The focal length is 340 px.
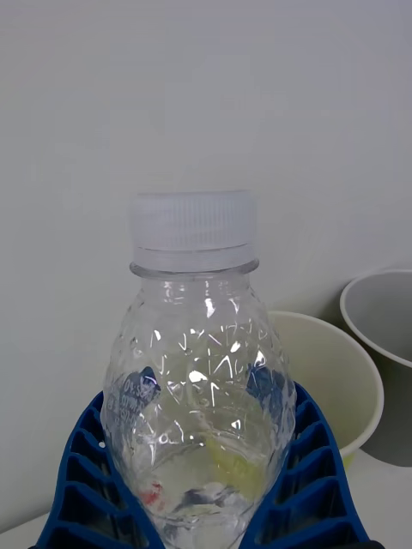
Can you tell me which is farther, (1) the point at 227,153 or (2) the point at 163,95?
(1) the point at 227,153

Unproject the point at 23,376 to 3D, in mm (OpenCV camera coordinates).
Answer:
(-204, 113, 378)

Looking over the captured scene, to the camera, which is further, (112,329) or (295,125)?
(112,329)

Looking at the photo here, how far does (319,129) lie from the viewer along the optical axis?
369 millimetres

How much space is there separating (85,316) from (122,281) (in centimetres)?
5.6

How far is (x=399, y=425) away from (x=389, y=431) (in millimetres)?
23

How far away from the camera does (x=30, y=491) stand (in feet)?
1.561

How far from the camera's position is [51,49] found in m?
0.246

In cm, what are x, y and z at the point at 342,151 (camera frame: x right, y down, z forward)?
(16.2, -14.7, 39.4)

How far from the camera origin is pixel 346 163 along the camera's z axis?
404 mm

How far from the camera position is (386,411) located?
0.439 m

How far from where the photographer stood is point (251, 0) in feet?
0.935

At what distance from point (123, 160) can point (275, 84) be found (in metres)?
0.167

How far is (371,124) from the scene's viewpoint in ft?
1.293

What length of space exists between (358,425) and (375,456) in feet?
0.743

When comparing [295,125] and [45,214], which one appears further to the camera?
[295,125]

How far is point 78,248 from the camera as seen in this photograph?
0.328 meters

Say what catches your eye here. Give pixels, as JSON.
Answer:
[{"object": "PET bottle", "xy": [193, 369]}]
